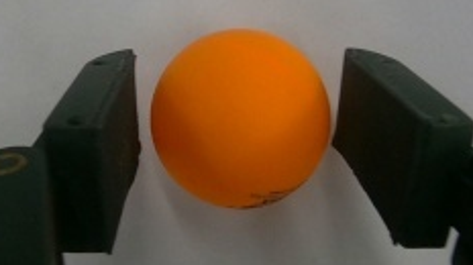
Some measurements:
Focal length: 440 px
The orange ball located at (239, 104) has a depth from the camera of 3.5 inches.
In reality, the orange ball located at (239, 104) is 1.5 inches wide.
